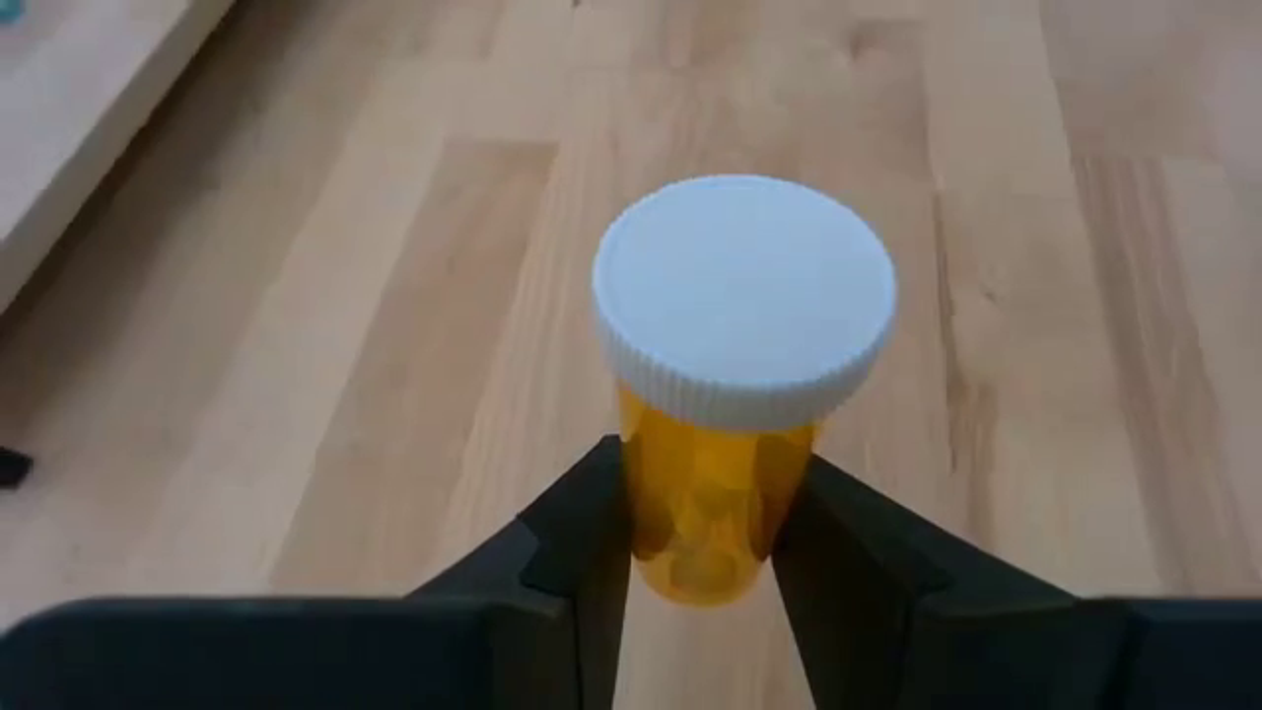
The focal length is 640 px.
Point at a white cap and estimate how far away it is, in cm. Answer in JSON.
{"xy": [746, 286], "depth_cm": 5.4}
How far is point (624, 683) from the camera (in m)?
0.159
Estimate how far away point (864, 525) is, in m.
0.072
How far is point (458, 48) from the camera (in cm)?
29.1
